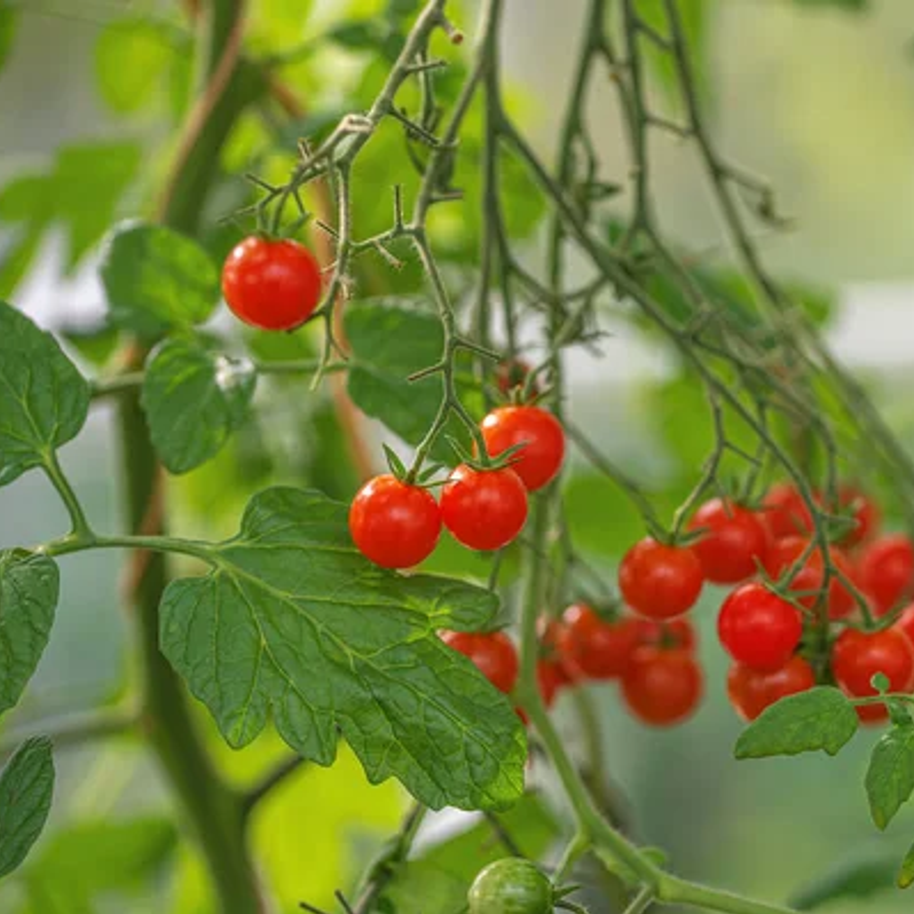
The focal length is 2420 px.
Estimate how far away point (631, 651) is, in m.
0.753
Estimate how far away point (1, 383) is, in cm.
60.0
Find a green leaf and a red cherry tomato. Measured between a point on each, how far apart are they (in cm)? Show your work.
Green leaf: pixel (344, 654), depth ~ 59.1 cm
Red cherry tomato: pixel (271, 282), depth ~ 60.9 cm
Difference across the image ~ 9.4 cm
Depth difference = 60.9 - 59.1 = 1.8 cm
Straight-line distance = sqrt(difference across the image**2 + depth difference**2) = sqrt(9.4**2 + 1.8**2) = 9.6 cm
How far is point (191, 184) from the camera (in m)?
0.822
